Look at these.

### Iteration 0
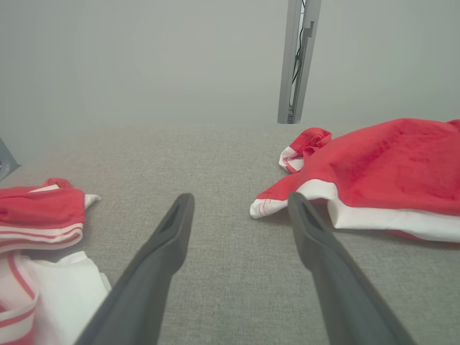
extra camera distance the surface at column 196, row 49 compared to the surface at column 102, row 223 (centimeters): 36

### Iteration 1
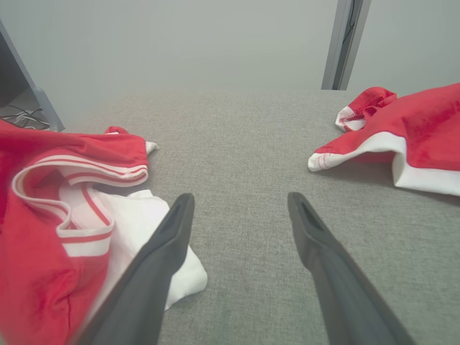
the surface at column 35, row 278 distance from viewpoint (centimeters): 13
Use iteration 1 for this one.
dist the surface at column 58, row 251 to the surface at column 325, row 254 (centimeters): 14
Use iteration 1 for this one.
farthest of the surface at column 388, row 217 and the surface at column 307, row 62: surface at column 307, row 62
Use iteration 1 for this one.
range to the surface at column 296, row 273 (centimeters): 15
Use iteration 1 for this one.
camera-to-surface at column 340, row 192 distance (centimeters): 20
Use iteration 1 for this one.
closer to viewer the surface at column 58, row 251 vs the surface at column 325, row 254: surface at column 325, row 254
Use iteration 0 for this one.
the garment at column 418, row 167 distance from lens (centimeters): 22
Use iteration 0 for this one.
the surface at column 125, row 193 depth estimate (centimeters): 27
